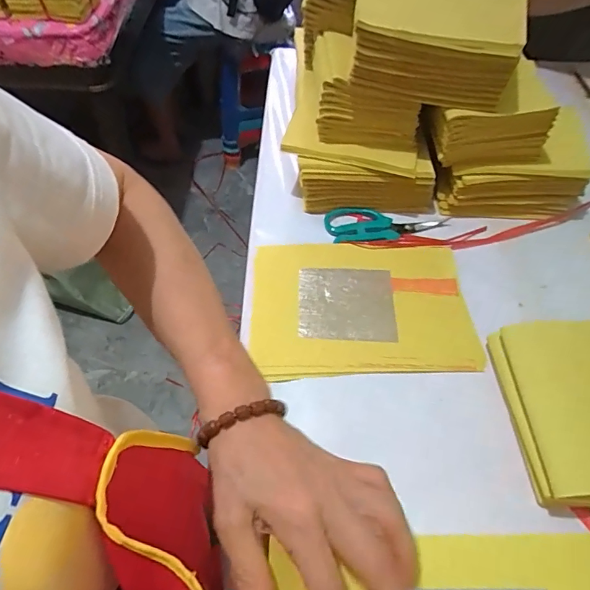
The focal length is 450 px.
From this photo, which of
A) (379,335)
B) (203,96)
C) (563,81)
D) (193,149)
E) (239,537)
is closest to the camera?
(239,537)

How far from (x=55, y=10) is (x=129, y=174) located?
967 mm

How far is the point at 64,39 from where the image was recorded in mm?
1024

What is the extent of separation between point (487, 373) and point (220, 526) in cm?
32.1

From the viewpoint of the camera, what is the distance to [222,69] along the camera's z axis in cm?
171.7

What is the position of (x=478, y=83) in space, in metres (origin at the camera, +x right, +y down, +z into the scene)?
(0.188, -0.217, 0.458)

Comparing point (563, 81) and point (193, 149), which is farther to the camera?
point (193, 149)

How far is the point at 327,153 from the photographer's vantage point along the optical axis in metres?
0.528

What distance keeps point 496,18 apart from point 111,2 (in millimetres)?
993

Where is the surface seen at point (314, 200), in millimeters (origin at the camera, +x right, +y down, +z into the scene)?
(24, -118, 557)

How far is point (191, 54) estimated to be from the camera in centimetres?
160.4

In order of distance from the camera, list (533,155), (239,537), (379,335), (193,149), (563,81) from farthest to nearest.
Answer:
(193,149), (563,81), (533,155), (379,335), (239,537)

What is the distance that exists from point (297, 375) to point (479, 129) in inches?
13.21

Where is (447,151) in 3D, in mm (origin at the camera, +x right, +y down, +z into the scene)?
(179, -168, 524)

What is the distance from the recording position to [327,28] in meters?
0.567

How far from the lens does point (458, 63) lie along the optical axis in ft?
1.443

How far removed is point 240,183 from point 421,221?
1532 millimetres

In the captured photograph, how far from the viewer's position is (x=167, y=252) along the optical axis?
0.314m

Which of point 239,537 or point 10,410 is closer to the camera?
point 10,410

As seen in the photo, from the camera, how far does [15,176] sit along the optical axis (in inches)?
7.92

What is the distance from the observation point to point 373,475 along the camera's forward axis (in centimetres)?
26.9

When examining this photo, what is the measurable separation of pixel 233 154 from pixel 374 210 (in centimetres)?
153.1

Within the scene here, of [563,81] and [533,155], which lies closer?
[533,155]
